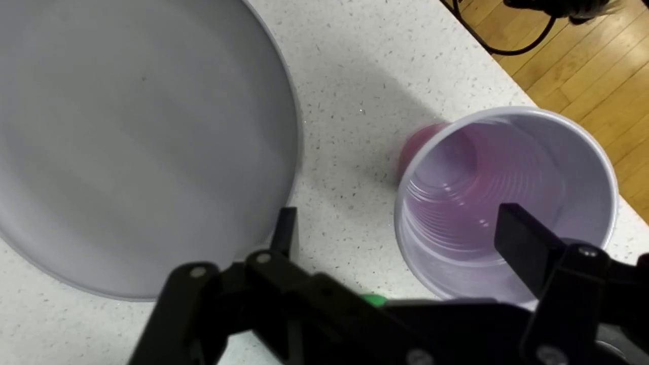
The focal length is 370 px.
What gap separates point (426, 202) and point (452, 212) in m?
0.021

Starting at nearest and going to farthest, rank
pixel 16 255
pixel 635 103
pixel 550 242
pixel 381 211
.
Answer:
pixel 550 242 → pixel 381 211 → pixel 16 255 → pixel 635 103

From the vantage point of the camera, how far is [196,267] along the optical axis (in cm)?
10.8

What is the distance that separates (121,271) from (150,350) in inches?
10.35

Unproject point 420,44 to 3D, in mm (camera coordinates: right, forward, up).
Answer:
(64, 254, 92)

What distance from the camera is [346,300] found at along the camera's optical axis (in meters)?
0.087

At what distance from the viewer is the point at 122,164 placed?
28.5 cm

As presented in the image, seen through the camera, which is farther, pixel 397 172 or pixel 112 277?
pixel 112 277

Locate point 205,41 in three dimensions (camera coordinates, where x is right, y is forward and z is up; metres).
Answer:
(-0.086, 0.260, 0.096)

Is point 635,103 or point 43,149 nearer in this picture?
point 43,149

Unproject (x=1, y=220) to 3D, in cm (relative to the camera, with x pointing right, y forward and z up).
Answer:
(-26.1, 29.6, -3.4)

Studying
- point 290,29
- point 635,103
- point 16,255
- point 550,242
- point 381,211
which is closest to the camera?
point 550,242

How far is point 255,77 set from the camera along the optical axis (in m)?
0.261

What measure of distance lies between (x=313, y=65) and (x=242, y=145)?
7.8 centimetres

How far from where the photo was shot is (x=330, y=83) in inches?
10.41

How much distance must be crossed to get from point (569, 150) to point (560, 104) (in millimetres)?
1099

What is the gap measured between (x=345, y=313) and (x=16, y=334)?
39.2 cm

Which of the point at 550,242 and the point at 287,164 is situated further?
the point at 287,164

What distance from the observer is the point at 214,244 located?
29.3 cm

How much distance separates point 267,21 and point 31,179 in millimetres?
224

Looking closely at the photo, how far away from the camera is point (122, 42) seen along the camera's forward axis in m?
0.264

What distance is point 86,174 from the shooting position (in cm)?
28.9

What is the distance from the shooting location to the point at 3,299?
1.063 feet
